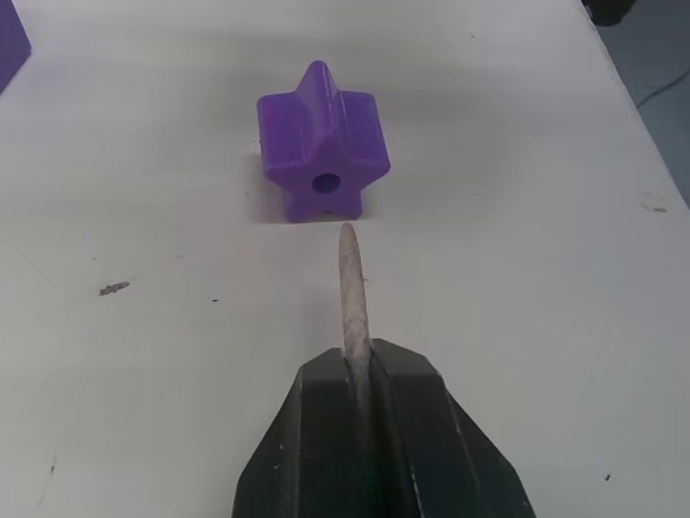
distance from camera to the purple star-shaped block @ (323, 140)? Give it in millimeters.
122
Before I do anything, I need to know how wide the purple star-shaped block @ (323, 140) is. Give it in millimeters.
32
